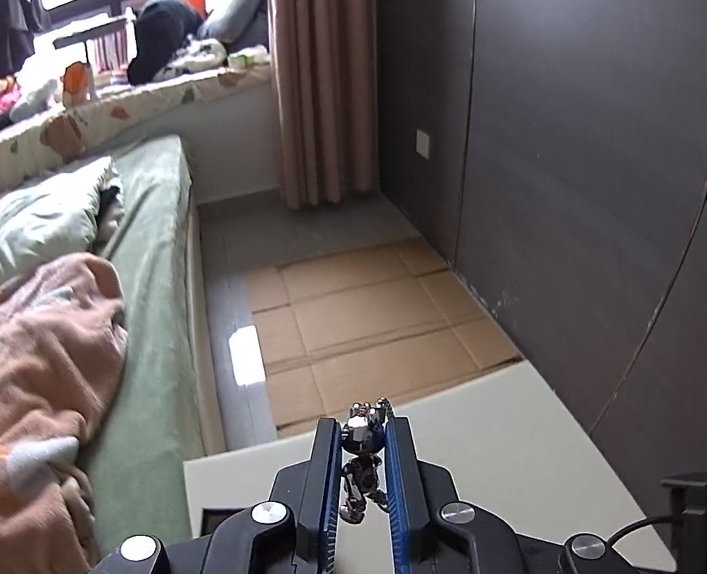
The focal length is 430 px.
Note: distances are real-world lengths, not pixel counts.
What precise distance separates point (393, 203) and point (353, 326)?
0.786 m

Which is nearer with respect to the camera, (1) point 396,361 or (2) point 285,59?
(1) point 396,361

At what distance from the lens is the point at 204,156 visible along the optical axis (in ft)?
5.356

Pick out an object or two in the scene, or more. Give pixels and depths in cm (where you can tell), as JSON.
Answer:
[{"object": "pale table", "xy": [495, 462], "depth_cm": 40.5}, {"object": "small silver bear-shaped pendant", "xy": [362, 458]}, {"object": "bed", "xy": [147, 268], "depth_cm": 73.0}]

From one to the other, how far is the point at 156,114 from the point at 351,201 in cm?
92.3

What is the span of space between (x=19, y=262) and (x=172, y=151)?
29.60 inches

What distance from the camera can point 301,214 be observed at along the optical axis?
5.906 ft

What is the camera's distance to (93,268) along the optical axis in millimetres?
636

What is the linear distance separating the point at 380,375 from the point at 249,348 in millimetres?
385

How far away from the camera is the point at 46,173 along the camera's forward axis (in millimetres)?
1341

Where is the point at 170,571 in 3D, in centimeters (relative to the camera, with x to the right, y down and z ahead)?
(-3.5, 5.3, 6.2)

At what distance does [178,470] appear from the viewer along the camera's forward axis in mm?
415

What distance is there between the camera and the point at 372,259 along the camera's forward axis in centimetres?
151.1

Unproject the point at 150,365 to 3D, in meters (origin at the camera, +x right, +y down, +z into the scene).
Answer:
(-0.286, 0.107, 0.544)

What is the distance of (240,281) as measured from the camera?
56.74 inches

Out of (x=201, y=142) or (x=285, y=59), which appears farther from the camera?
(x=201, y=142)

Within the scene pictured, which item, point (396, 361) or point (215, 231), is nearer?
point (396, 361)

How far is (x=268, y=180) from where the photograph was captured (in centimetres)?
180.2
